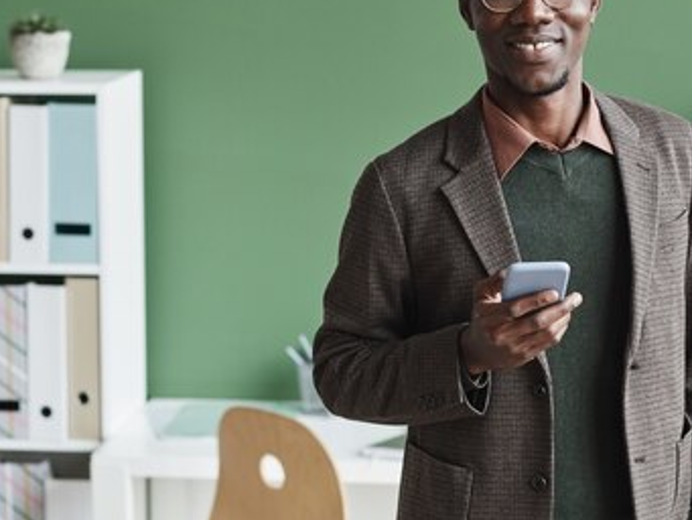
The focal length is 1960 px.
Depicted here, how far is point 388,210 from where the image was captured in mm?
2016

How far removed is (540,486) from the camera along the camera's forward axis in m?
1.95

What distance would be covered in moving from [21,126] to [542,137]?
6.54 ft

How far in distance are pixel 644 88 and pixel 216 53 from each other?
2.90 feet

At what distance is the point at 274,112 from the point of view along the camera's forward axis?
13.4 feet

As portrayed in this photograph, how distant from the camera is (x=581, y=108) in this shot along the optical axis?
6.74 feet

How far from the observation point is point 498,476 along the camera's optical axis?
1.96 metres

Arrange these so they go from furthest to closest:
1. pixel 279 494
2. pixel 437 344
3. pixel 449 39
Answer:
1. pixel 449 39
2. pixel 279 494
3. pixel 437 344

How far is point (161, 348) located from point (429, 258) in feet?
7.32

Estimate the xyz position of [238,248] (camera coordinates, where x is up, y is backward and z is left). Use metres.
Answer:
(0.02, -4.14, 0.23)

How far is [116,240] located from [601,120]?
197cm

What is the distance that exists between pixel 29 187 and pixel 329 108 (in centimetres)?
65

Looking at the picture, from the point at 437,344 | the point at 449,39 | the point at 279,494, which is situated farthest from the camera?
the point at 449,39

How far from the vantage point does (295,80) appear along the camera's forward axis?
13.4 ft

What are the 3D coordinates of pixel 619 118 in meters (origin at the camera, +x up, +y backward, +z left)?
(0.15, -2.07, -0.29)

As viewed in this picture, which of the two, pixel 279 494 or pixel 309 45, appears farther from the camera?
pixel 309 45

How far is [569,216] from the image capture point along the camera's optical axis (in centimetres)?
201

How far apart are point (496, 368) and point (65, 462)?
2.46 meters

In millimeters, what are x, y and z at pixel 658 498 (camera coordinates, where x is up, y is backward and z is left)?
(-242, -2002, -317)

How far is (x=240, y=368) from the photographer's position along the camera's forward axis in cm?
417

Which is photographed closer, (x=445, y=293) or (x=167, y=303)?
(x=445, y=293)

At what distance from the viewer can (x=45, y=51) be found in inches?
152

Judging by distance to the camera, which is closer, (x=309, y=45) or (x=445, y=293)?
(x=445, y=293)
